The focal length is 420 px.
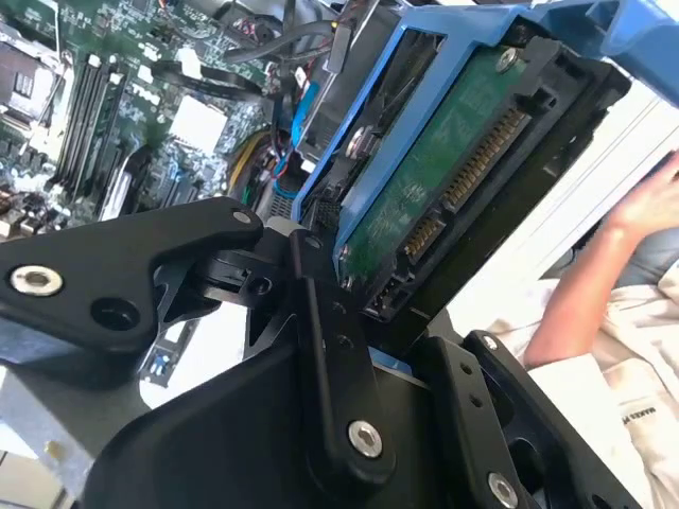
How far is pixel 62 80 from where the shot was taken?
388 millimetres

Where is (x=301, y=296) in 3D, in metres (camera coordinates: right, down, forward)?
(-0.008, 0.009, 0.092)

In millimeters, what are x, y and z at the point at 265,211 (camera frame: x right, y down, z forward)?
(-58, -34, 335)

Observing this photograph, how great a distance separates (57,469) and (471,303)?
1.805ft

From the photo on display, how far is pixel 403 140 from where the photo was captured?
0.380ft

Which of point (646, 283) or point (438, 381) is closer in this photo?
point (438, 381)

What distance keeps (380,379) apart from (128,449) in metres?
0.05

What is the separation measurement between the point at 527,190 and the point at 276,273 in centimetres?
6.1

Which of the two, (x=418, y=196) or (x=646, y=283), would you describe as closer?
(x=418, y=196)

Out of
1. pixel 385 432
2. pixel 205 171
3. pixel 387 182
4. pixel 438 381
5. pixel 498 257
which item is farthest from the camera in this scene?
pixel 498 257

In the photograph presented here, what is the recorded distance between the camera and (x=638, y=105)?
42.6cm

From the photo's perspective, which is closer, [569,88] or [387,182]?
[569,88]

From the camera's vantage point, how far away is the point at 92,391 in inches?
2.51

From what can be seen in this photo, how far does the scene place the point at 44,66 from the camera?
1.250ft

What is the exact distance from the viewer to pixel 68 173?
1.389 ft

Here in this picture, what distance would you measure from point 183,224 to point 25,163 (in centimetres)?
44.9

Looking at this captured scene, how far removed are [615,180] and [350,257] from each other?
1.560 ft

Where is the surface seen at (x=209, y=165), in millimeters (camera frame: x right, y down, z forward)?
(-135, -92, 436)

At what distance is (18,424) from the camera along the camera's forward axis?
63 mm

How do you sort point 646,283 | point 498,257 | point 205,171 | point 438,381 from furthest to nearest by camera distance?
point 646,283
point 498,257
point 205,171
point 438,381

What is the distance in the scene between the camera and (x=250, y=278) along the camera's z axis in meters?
0.11

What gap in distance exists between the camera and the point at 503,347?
0.12 m

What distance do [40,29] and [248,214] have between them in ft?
1.31
